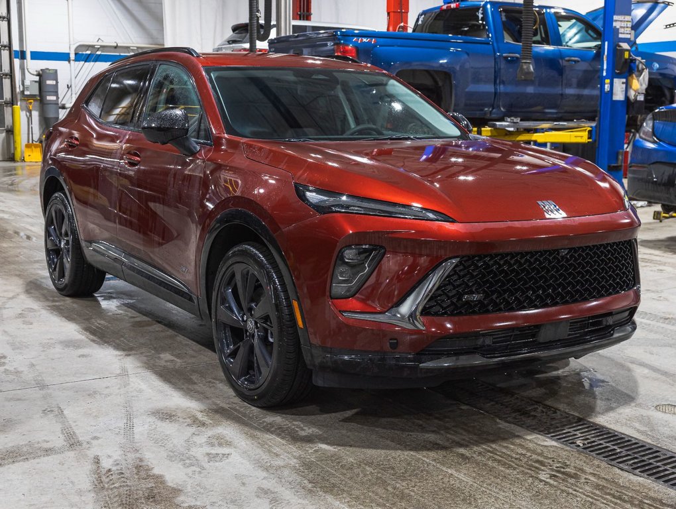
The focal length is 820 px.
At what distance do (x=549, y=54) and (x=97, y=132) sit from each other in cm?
693

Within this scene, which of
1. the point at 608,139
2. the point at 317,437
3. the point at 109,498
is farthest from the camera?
the point at 608,139

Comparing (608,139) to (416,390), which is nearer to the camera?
(416,390)

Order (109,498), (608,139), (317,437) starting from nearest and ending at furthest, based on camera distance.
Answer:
(109,498), (317,437), (608,139)

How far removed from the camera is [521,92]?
33.1 feet

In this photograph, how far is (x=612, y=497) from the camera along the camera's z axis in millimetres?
2770

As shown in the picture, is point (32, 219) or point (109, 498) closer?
point (109, 498)

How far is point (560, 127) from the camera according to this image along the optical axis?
10047mm

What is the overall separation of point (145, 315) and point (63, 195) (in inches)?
39.7

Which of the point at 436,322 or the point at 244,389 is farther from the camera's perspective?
the point at 244,389

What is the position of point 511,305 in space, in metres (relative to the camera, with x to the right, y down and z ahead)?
(0.65, 0.19, 3.08)

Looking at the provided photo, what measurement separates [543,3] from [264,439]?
18502 millimetres

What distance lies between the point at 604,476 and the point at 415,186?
1.26m

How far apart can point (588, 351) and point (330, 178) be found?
1260mm

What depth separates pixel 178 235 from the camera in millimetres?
4008

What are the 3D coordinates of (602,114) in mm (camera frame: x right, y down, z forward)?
(3059, -1616, 9461)

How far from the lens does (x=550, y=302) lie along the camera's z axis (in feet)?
10.4

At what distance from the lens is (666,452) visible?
3.16 m

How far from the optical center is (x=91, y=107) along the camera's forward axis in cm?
530

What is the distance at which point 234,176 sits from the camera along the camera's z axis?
3586 millimetres

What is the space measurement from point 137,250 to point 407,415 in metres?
1.84

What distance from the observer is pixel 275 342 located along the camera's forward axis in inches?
130

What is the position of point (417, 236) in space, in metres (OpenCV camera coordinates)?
(0.29, -0.07, 2.94)
